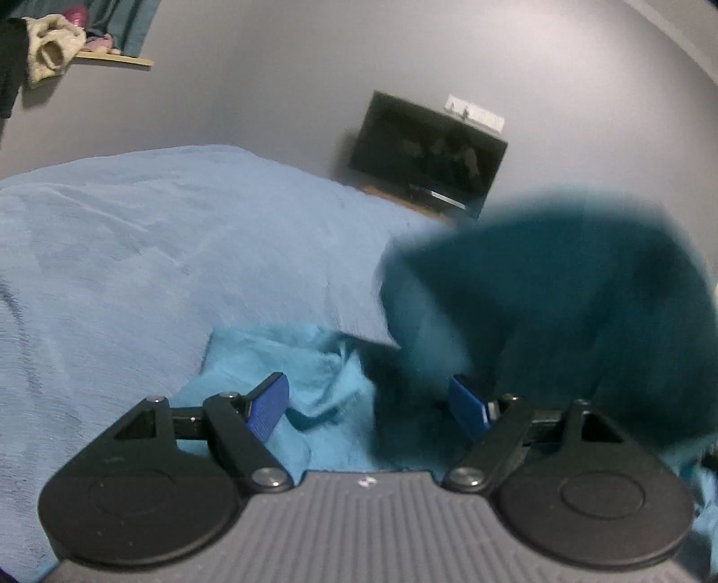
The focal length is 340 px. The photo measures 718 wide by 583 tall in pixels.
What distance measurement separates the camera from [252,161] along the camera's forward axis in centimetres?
92.3

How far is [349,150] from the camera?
1.792 meters

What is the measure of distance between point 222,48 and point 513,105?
6.087ft

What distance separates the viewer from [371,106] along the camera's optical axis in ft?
5.043

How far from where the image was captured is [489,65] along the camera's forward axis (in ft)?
4.801

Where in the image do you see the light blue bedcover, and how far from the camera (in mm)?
(157, 251), 328 mm

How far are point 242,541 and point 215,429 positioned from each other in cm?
4.1

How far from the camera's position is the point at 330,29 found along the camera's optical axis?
1.540m

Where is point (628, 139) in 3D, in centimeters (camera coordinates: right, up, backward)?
(160.4, 97.6, -138.9)

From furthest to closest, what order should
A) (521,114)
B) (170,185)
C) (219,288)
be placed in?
1. (521,114)
2. (170,185)
3. (219,288)

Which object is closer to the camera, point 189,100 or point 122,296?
point 122,296

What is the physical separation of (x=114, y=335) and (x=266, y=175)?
0.715 metres

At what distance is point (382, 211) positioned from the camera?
851mm

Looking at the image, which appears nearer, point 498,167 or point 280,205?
point 280,205

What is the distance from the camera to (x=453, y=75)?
5.025ft

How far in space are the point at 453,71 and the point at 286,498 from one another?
2041 mm

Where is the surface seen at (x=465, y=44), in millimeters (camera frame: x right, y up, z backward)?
(570, 1458, -1445)

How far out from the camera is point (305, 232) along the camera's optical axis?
534 mm

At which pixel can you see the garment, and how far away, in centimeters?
(287, 359), 23.1 centimeters
